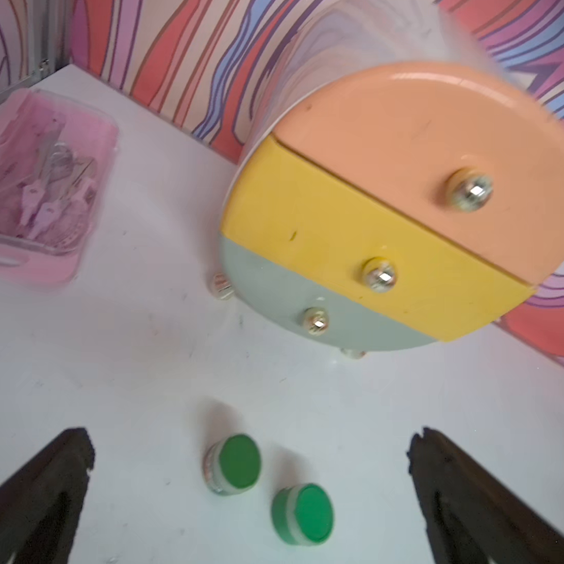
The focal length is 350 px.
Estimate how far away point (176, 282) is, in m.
0.330
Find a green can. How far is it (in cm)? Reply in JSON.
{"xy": [303, 515], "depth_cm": 23.5}
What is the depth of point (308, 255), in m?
0.248
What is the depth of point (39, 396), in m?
0.234
